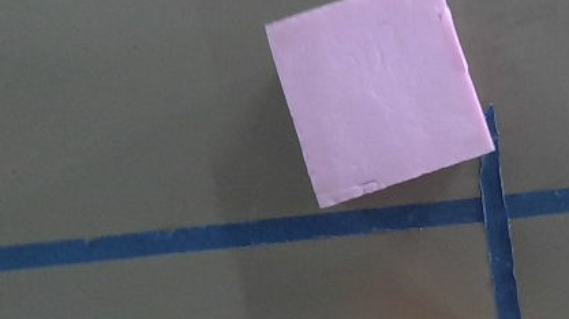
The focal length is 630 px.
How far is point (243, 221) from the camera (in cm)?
25.6
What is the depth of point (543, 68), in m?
0.27
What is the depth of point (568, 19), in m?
0.27
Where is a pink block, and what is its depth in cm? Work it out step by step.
Location: (371, 67)
Edges: (293, 116), (464, 60)
Apparent size = sqrt((464 - 293)^2 + (116 - 60)^2) = 180 px
True size: about 5.8 cm
Distance = focal length * true size / apparent size = 630 * 5.8 / 180 = 20.3 cm
